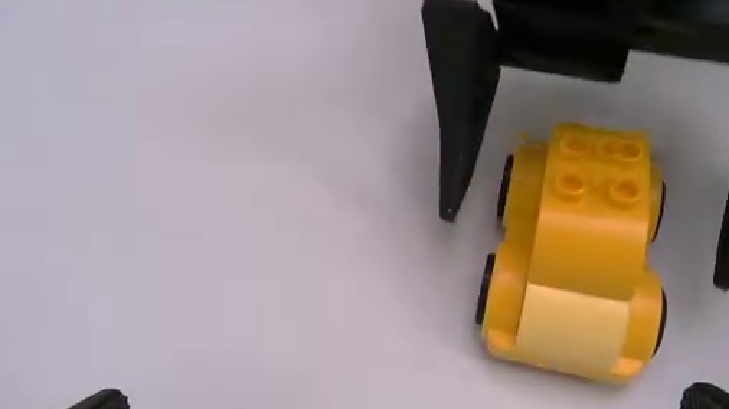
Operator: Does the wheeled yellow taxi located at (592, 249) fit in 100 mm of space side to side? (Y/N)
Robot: Y
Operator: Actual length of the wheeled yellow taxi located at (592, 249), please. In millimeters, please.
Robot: 82
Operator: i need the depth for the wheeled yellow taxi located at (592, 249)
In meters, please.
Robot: 0.166
